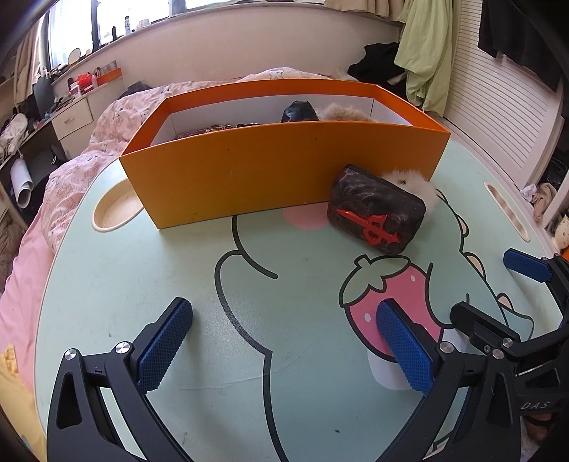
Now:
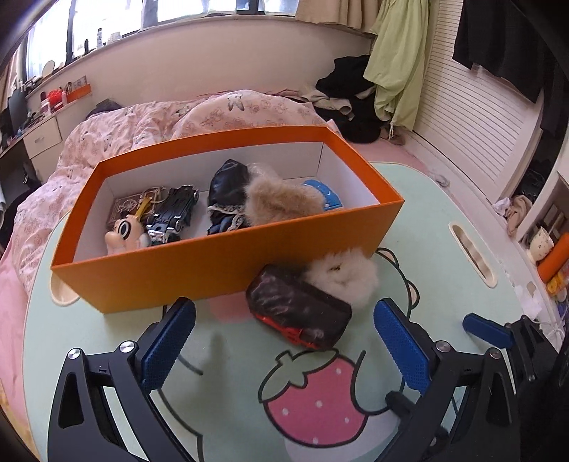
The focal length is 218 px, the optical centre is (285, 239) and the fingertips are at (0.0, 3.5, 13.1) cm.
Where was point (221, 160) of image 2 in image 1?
[286, 102]
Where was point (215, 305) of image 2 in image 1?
[290, 213]
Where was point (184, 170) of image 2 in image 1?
[248, 112]
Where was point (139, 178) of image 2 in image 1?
[203, 116]
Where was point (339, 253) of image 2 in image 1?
[403, 171]
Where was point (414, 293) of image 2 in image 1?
[464, 225]
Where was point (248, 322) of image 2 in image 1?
[324, 228]
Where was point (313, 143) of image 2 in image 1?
[365, 98]
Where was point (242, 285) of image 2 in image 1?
[319, 193]
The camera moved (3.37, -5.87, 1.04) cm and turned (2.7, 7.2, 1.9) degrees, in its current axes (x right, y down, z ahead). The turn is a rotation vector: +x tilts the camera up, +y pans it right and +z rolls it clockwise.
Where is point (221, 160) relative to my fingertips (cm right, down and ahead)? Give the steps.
Same point in image 1: (286, 102)
Lens distortion: too large to triangulate
Depth by eye ~ 20.1 cm
Right of the camera ~ -6.4 cm
Down from the camera ~ -7.9 cm
From the fingertips = (right, down, depth) - fingertips = (-6.4, -7.9, 20.1) - (0.0, 3.5, 13.1) = (-6.4, -11.4, 7.0) cm
Would closing now pinch that exact spot? no
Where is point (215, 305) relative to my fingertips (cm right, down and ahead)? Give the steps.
Same point in image 1: (290, 213)
Lens distortion: small
With the camera's turn undone = (290, 213) rotated by (-2.7, -7.2, -1.9) degrees = (262, 224)
Disparity in y = 224 - 305 = -81 px
Pixels from centre = 224 - 239 = -15 px
Depth = (focal length * move down - pixels from centre * move ahead) / disparity = (218 * (-5.87) - (-15) * 1.04) / (-81) = (-1279.66 - (-15.6)) / (-81) = -1264.06 / (-81) = 15.6 cm
Right of the camera ~ -5.4 cm
Down from the camera ~ 5.1 cm
From the fingertips = (right, down, depth) - fingertips = (-5.4, 5.1, 15.6) - (0.0, 3.5, 13.1) = (-5.4, 1.6, 2.5) cm
Would closing now pinch that exact spot? no
